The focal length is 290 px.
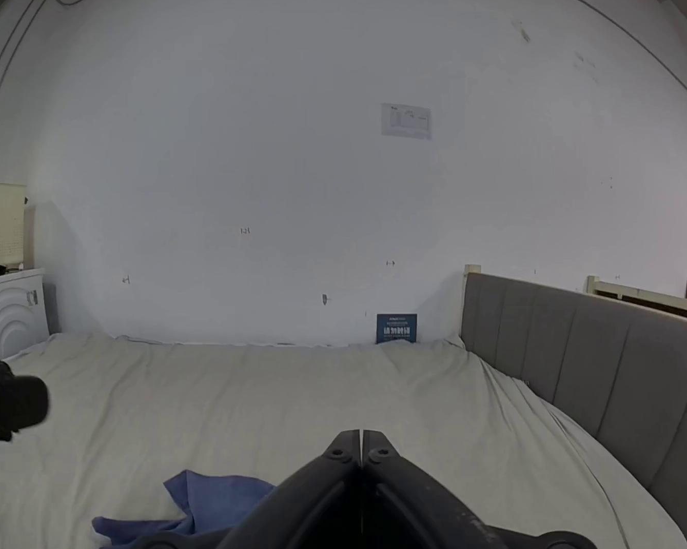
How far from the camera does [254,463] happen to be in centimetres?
43.0

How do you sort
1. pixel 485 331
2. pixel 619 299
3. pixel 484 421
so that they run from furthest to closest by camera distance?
pixel 619 299 → pixel 485 331 → pixel 484 421

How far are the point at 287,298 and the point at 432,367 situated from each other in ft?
2.154

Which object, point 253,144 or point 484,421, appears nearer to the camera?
point 484,421

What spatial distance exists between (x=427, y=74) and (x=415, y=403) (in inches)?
54.82

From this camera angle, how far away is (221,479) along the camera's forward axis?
36.4 cm

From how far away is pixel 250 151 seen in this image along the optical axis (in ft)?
3.792

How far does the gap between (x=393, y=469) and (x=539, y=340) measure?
0.719m

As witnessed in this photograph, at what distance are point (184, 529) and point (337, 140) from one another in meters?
1.301

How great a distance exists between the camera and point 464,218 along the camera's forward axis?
1.207 meters

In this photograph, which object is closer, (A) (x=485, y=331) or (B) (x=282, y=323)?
(A) (x=485, y=331)

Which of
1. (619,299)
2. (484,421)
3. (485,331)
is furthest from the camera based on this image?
(619,299)

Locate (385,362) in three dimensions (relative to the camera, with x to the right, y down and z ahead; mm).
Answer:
(136, 290, 927)

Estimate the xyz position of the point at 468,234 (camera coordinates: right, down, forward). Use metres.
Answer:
(0.552, -0.190, 1.213)

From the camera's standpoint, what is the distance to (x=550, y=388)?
1.714 ft

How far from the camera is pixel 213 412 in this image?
1.914ft

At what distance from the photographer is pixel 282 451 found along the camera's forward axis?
1.534 ft

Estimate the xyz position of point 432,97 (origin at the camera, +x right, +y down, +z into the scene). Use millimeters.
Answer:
(392, -836, 1162)

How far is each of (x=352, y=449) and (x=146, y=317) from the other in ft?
4.776

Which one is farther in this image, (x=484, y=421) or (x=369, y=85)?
(x=369, y=85)

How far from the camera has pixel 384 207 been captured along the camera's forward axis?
47.08 inches

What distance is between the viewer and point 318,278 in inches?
47.51

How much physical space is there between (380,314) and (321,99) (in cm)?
98.2
